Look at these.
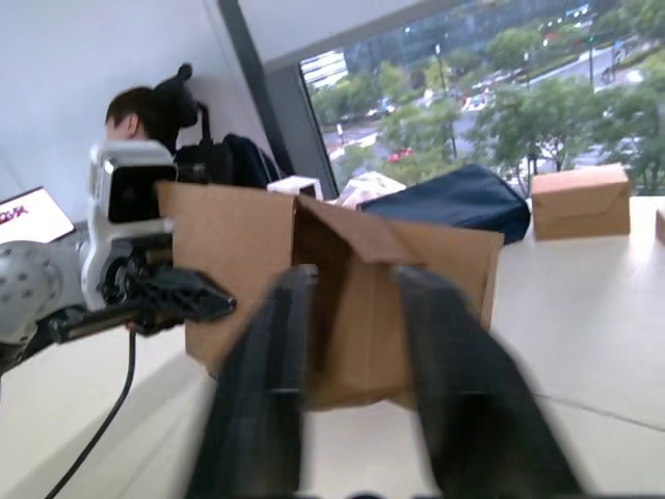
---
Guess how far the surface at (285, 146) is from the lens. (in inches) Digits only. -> 42.9
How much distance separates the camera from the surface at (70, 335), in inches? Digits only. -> 7.8
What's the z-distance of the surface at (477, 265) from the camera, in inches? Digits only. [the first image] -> 6.1
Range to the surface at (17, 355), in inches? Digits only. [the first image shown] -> 10.8
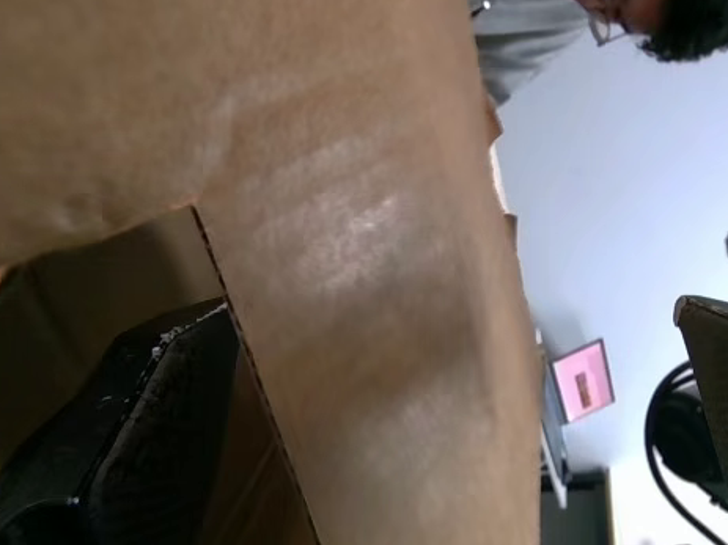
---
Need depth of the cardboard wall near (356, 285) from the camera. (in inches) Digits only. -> 3.2
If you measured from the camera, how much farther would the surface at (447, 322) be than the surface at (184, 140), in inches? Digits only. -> 1.2
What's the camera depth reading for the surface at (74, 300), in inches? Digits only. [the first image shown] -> 10.7
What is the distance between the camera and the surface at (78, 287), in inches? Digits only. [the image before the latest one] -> 10.7
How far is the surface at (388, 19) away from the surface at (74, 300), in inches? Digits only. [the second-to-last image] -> 37.0
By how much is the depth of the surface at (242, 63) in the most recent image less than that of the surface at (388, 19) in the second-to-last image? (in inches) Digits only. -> 34.5
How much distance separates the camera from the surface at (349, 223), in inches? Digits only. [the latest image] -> 3.1
